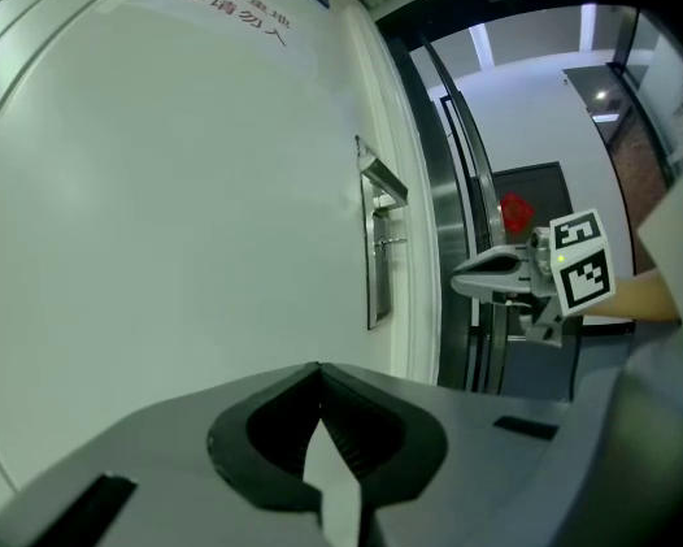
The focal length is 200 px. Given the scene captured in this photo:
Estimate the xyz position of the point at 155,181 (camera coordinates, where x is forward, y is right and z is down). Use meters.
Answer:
(0.096, -0.134, -0.067)

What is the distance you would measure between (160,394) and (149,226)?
0.404 ft

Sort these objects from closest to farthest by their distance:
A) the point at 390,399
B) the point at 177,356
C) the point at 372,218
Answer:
the point at 390,399
the point at 177,356
the point at 372,218

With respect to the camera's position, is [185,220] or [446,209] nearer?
[185,220]

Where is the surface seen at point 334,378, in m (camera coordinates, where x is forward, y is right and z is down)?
(0.090, -0.003, 0.051)

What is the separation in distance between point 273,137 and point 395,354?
386 millimetres

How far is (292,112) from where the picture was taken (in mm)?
200

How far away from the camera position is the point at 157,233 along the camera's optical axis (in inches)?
3.97

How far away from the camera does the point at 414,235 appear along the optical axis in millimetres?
370

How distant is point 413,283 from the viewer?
36.0 centimetres

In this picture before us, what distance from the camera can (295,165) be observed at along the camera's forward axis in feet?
0.661

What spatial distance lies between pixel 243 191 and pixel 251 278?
0.263ft

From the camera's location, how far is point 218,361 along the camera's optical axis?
0.133 meters

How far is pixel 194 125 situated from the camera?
0.114 m

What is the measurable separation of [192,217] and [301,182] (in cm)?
12.8

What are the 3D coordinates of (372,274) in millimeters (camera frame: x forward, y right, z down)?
(301, 47, 2)

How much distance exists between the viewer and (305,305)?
206 millimetres

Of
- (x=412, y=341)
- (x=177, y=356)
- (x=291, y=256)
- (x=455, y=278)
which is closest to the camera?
(x=177, y=356)

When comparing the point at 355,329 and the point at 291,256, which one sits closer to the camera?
the point at 291,256

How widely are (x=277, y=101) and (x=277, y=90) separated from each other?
0.075 ft

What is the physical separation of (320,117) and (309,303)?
0.263 metres

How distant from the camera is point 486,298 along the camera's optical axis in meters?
0.217

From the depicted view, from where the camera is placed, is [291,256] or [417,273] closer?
[291,256]
